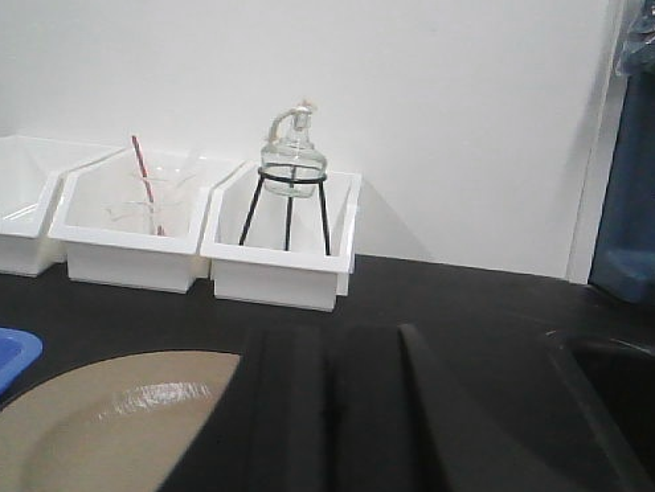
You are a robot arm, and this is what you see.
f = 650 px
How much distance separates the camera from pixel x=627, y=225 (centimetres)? 83.2 centimetres.
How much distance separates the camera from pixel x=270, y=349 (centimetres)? 10.4 centimetres.
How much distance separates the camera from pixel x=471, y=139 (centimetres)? 85.2 centimetres.
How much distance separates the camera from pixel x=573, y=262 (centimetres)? 87.7 centimetres.
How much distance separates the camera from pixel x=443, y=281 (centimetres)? 83.3 centimetres.
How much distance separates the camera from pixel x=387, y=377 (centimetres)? 9.8 centimetres.
